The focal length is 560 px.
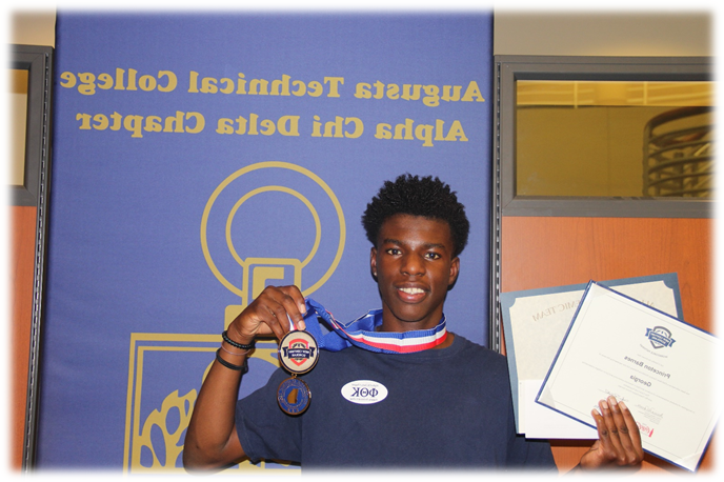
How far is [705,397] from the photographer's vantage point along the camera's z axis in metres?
1.61

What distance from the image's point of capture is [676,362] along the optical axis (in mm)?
1630

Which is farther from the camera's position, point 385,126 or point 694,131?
point 694,131

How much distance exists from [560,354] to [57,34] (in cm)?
219

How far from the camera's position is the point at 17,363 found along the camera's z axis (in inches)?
82.6

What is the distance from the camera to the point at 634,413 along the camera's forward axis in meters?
1.64

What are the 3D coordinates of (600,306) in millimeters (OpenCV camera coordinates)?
(716, 198, 1680)

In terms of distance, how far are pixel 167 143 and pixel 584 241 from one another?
164 cm

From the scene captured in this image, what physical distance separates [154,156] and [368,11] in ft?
3.32

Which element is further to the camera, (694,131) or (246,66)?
(694,131)

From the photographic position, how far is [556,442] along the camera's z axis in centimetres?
206

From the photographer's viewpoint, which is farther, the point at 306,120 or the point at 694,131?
the point at 694,131

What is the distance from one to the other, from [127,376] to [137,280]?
1.17 ft

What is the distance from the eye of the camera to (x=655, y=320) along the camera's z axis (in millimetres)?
1650

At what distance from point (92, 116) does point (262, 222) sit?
78 cm

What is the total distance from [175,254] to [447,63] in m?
1.28

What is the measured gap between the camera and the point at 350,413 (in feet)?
5.62

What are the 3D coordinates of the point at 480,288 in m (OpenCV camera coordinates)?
(0.45, 0.18, 2.13)

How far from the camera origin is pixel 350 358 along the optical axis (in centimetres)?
183

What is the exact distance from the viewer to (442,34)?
219cm

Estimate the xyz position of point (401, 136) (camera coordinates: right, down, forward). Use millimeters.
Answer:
(153, -405, 2160)
